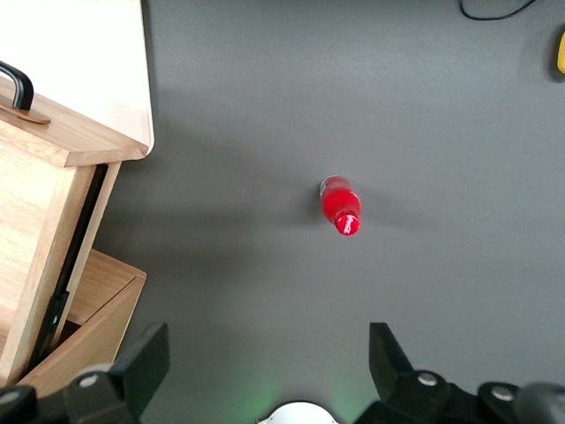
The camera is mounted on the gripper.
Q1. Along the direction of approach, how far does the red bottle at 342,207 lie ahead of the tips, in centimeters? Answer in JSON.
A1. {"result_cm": 27.6}

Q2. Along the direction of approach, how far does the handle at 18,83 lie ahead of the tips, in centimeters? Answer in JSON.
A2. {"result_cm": 16.0}

